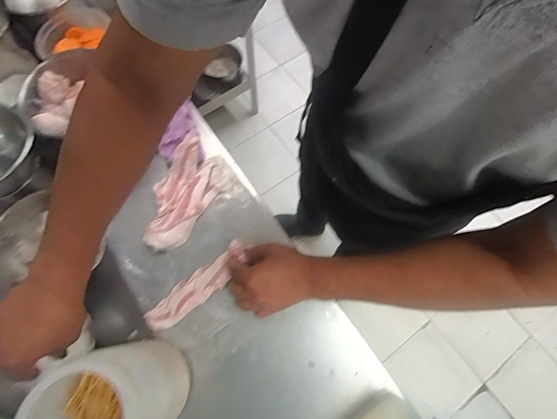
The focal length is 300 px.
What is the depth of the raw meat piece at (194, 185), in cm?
54.3
